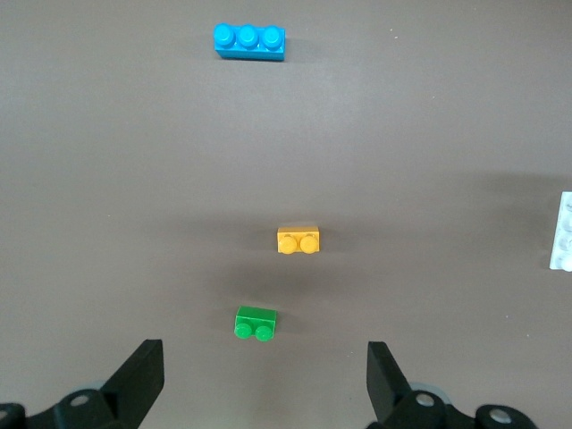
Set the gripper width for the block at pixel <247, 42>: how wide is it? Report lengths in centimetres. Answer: ~4.5 centimetres
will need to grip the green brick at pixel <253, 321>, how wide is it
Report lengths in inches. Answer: ~1.6 inches
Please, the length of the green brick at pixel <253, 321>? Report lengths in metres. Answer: ~0.062 metres
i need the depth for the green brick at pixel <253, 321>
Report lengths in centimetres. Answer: ~53.4 centimetres
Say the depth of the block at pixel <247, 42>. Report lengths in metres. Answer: ~0.458 metres
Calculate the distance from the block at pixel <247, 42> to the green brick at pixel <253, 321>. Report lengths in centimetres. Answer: ~40.0 centimetres
